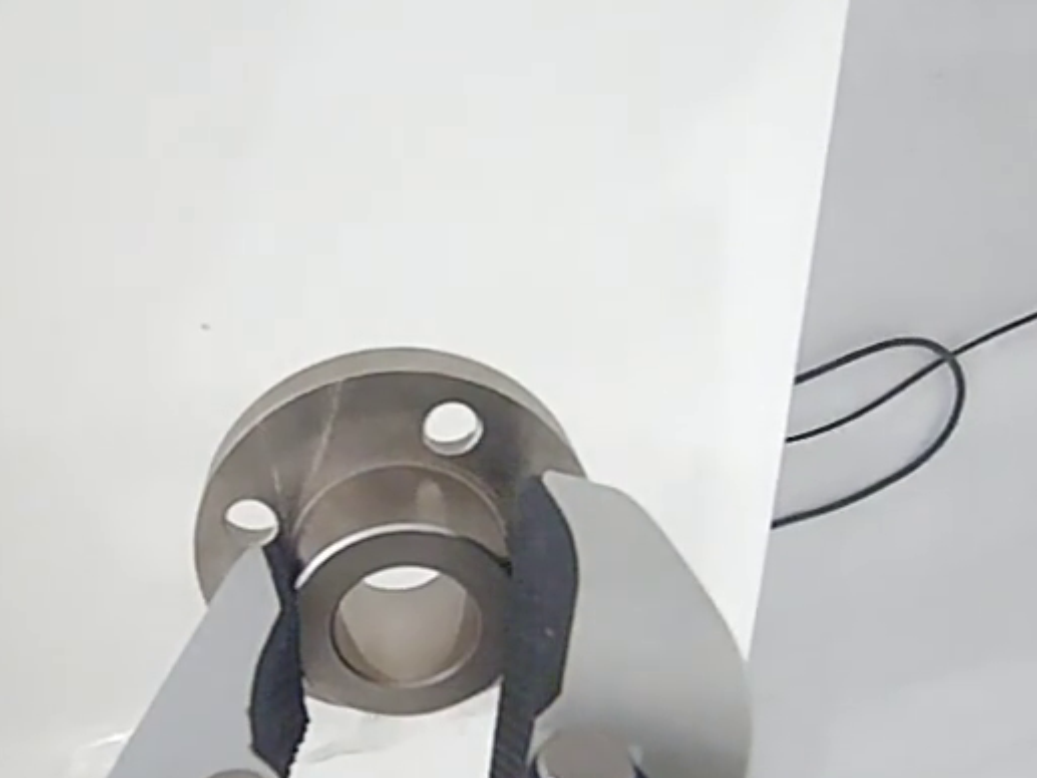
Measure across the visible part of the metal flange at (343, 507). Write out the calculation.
Real size ≈ 4.0 cm
Edges: (217, 456), (507, 575)
Size in the image = √((507 - 217)² + (575 - 456)²) = 313 px
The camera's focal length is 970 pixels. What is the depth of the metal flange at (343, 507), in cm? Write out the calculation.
Distance = focal length × real size / size in the image = 970 × 4.0 / 313 = 12.4 cm
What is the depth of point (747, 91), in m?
0.230
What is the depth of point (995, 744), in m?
1.143
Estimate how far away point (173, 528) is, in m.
0.288
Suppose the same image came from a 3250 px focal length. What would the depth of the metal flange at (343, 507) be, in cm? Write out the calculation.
Distance = focal length × real size / size in the image = 3250 × 4.0 / 313 = 41.5 cm
